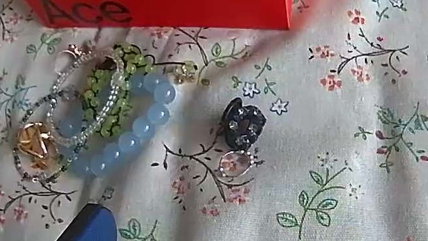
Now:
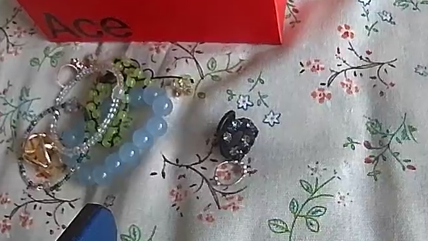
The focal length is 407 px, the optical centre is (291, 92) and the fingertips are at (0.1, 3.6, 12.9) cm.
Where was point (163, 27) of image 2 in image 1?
[165, 11]
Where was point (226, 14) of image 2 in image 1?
out of view
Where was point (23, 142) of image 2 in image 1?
[18, 132]
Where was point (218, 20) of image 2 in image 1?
[224, 3]
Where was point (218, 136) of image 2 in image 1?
[224, 125]
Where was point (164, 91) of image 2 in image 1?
[166, 78]
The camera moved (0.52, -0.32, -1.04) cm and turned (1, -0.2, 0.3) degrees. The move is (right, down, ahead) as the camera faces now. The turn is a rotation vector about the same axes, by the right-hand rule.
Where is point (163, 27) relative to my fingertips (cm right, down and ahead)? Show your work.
Match in image 1: (165, 11)
Lens distortion: small
Corrected for the turn = (165, 11) rotated by (-1, 0.2, -0.3) degrees = (167, 19)
Shift in y = 19 - 27 = -8 px, too small to triangulate
Depth by eye: about 24.3 cm
Right of the camera: about -8.0 cm
Down from the camera: about -4.0 cm
From the fingertips = (right, down, depth) - fingertips = (-8.0, -4.0, 24.3) - (0.1, 3.6, 12.9) = (-8.1, -7.6, 11.4) cm
If I closed now, would that point be between the fingertips? no
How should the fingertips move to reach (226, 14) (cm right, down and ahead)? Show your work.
Match in image 1: out of view, so can't triangulate
Depth by eye: about 22.7 cm
Right of the camera: about -3.7 cm
Down from the camera: about -4.5 cm
From the fingertips = (right, down, depth) - fingertips = (-3.7, -4.5, 22.7) - (0.1, 3.6, 12.9) = (-3.8, -8.1, 9.8) cm
If I closed now, would that point be between the fingertips? no
